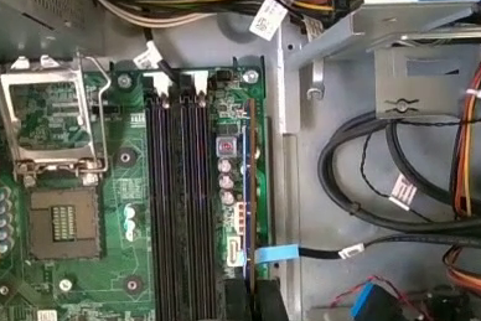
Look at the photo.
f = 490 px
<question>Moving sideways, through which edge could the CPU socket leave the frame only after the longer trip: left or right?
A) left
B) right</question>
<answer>B</answer>
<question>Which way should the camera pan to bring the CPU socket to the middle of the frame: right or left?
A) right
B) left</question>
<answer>B</answer>
